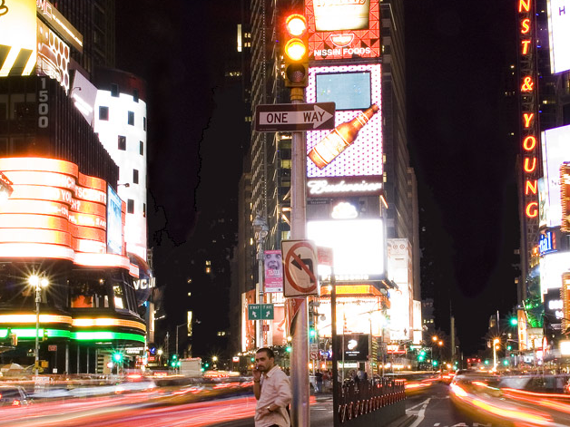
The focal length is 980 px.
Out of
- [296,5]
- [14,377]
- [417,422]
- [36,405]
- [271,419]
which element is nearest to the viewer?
[271,419]

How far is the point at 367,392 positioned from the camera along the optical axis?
26070 mm

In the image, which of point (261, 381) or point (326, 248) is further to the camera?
point (326, 248)

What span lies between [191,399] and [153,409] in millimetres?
11949

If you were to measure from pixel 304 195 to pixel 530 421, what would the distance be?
82.3 feet

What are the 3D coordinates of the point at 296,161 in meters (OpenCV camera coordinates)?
(0.16, -0.71, 13.50)

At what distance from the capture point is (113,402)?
170ft

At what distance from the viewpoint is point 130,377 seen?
78.6 m

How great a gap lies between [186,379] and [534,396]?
26.5 metres

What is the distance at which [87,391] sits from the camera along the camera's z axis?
57.7 metres

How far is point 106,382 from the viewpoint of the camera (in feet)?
231

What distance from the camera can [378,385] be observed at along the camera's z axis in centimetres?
3007

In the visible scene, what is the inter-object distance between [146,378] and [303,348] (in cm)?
6818

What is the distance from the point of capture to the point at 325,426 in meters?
31.3

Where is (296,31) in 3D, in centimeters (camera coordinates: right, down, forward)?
(16, -256, 1381)

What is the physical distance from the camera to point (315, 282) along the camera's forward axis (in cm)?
1308

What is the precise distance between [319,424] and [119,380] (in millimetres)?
47617

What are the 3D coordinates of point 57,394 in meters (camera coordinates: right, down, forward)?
(-12.18, 9.74, 52.85)

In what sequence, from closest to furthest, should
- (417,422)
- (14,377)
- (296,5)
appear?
(296,5) → (417,422) → (14,377)

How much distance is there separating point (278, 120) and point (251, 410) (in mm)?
34517

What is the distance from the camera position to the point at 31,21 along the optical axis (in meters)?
78.8

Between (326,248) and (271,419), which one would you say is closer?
(271,419)

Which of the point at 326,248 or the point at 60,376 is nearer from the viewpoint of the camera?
the point at 326,248
